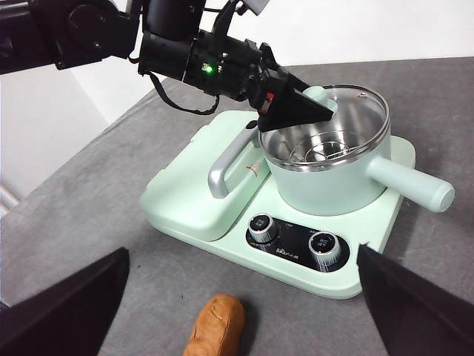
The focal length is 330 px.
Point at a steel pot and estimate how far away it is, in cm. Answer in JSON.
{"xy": [331, 167], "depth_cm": 36.3}
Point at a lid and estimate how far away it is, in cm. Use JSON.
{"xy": [316, 146], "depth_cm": 44.6}
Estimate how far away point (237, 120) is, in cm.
58.9
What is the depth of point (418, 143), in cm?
52.8
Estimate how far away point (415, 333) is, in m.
0.088
